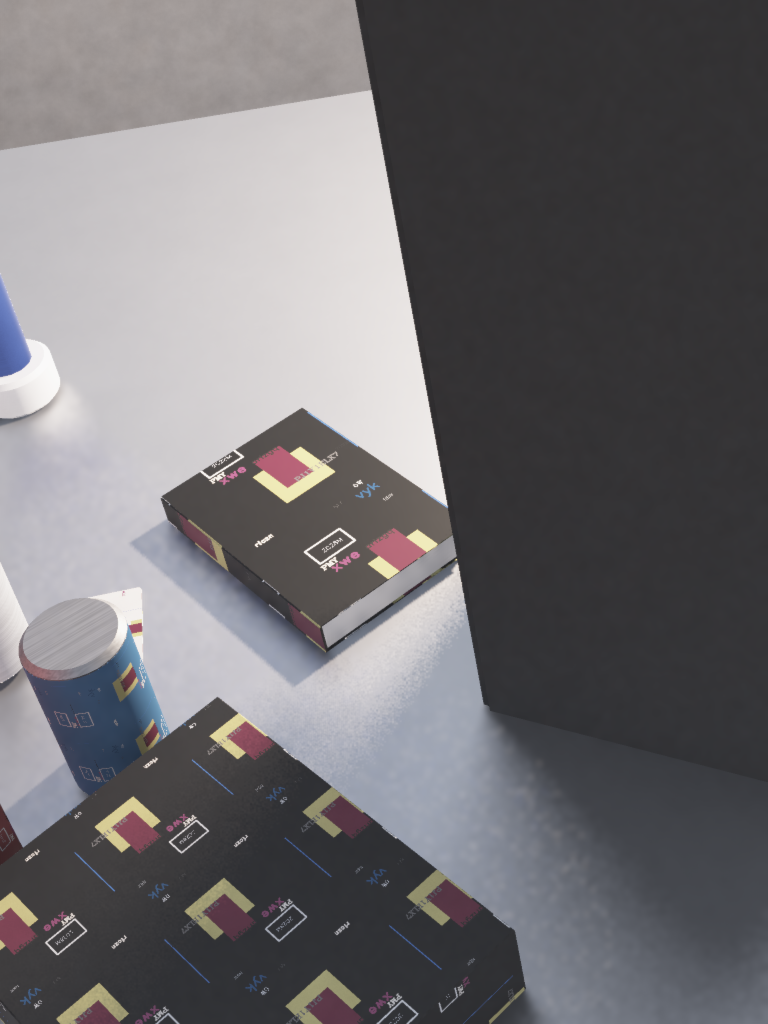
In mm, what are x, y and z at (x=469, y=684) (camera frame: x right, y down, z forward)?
(55, 111, 1045)

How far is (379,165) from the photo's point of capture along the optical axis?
5.053 feet

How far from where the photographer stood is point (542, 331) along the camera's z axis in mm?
793

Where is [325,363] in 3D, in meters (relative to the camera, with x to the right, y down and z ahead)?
(-0.048, -0.121, 1.323)

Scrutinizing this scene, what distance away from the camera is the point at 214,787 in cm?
94.2

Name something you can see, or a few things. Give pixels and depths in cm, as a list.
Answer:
- book [314,526]: 114.3 cm

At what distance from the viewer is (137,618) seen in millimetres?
1138

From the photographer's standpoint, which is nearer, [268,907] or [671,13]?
[671,13]

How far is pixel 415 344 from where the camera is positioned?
4.340ft

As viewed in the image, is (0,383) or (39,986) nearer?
(39,986)

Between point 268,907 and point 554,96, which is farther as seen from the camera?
point 268,907

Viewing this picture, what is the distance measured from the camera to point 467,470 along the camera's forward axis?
884mm

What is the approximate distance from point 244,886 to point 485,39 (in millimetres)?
464

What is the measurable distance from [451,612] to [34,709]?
287 mm

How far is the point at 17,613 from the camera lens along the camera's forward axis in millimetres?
1102

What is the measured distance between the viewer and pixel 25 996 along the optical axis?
0.86 m

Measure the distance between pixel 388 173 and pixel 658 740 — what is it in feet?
1.29

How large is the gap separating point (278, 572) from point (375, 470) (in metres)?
0.12
